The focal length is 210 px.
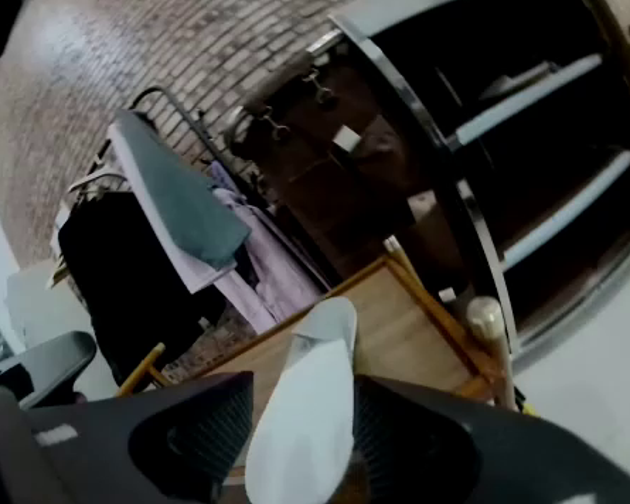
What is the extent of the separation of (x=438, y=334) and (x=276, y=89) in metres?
0.43

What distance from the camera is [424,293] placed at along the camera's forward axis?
0.748ft

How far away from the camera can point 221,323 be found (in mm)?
1017

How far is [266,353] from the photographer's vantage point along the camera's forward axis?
370mm

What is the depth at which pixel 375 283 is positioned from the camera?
343 mm

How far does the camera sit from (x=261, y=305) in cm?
58.5

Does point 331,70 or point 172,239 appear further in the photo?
point 172,239

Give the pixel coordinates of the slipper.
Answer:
[307,414]

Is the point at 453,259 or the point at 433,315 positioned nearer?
the point at 433,315

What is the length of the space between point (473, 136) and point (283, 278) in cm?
49.5

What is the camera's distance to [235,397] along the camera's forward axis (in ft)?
0.24

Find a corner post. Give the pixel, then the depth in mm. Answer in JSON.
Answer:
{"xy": [489, 320], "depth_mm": 114}

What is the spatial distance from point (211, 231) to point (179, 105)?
1.645 feet

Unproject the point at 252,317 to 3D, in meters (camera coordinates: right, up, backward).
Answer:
(-0.182, -0.192, -0.592)

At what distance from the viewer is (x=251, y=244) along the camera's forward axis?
19.83 inches

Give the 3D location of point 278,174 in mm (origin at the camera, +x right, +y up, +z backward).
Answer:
(-75, 160, -427)

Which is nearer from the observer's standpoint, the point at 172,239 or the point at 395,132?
the point at 395,132

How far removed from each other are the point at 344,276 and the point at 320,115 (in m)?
0.33

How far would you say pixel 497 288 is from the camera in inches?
14.43
